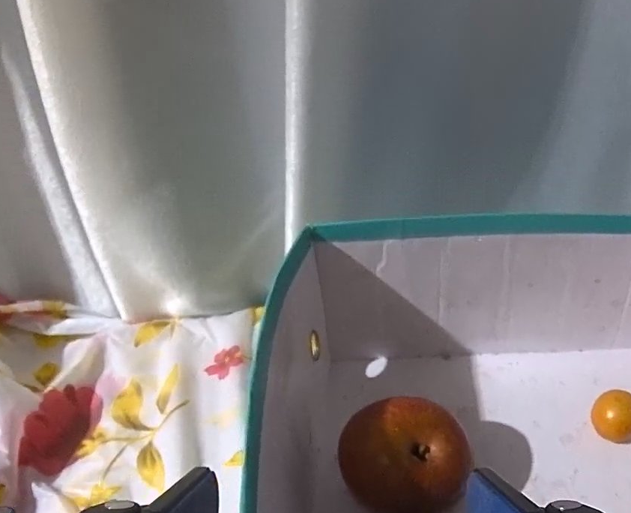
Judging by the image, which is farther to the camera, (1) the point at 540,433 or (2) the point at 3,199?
(2) the point at 3,199

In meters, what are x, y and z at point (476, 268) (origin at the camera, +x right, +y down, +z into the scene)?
(0.096, 0.006, 0.327)

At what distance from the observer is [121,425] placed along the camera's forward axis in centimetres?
35.2

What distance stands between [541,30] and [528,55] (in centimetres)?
2.1

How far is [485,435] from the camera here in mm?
307

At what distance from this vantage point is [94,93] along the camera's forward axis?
317 millimetres

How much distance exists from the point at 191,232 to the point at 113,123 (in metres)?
0.098

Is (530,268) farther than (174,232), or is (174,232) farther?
(174,232)

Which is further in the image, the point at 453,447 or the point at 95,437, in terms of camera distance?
the point at 95,437

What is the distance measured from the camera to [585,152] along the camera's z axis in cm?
39.5

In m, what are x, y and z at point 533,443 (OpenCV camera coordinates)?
(0.128, 0.107, 0.298)

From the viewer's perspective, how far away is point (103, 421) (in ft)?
1.170

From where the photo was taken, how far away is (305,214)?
38.1 centimetres

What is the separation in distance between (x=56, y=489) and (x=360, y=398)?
206 millimetres

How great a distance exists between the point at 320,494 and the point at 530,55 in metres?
0.311

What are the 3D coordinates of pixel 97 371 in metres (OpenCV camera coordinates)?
(-0.166, 0.083, 0.397)

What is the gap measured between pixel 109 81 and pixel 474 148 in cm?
24.9

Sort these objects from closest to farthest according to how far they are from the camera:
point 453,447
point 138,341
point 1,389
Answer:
1. point 453,447
2. point 1,389
3. point 138,341

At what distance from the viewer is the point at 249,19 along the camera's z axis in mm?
321

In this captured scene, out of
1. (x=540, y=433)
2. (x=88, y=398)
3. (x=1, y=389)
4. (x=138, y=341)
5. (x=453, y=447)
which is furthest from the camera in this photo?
(x=138, y=341)

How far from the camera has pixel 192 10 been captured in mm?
309

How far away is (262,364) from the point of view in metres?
0.241

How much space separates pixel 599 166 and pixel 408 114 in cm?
16.9
